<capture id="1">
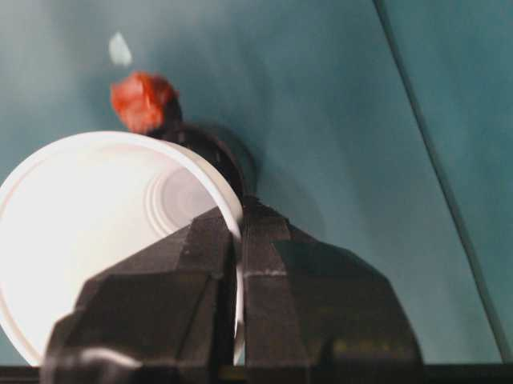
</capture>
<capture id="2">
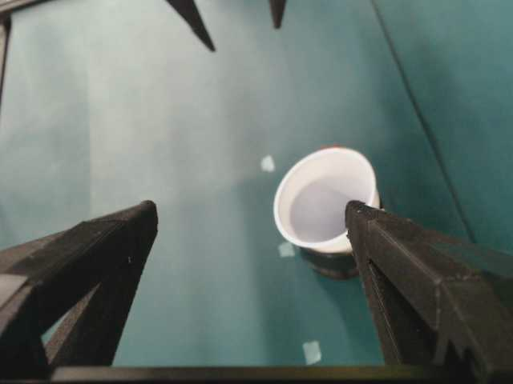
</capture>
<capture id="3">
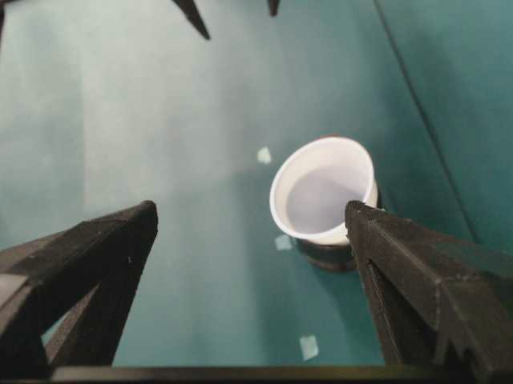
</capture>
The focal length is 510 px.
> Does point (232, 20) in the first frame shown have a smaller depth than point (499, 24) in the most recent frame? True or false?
true
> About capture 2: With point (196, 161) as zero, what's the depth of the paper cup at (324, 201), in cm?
-10.1cm
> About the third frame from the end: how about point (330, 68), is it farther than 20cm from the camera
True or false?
true
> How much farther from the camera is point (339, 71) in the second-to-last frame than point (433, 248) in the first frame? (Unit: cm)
20.9cm
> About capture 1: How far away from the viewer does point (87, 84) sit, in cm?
31.7cm
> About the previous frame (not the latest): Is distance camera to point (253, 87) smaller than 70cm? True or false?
true
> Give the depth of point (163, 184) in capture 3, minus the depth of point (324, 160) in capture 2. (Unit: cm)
10.7cm
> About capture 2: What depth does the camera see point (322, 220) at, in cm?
41.1cm
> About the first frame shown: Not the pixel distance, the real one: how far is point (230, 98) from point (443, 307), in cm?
19.1cm
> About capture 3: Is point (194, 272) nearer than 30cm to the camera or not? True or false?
false
